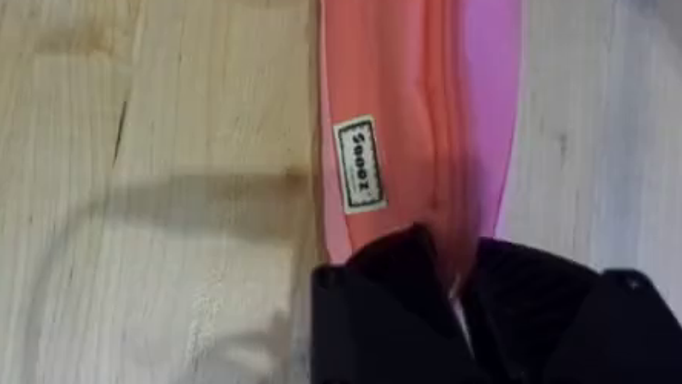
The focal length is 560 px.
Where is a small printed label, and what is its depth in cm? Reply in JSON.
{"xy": [364, 197], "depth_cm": 21.5}
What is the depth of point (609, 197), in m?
0.267
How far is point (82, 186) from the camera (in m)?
0.259
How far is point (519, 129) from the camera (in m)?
0.269
